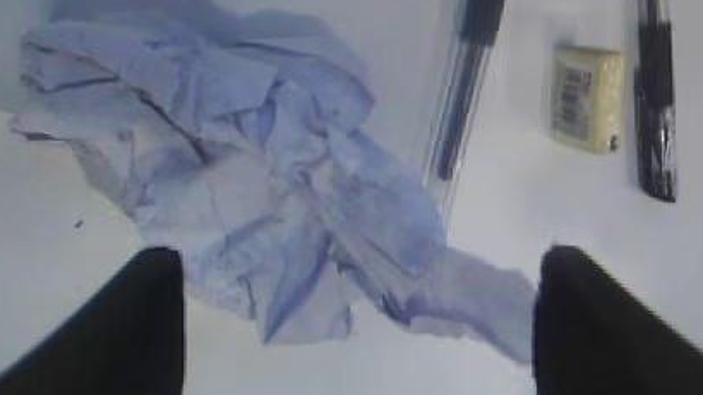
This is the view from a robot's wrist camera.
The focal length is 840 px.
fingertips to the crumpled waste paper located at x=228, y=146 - 7.5 centimetres
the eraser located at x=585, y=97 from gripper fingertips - 16.6 centimetres
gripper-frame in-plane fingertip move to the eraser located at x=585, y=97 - right 7.2 centimetres and down 2.7 centimetres
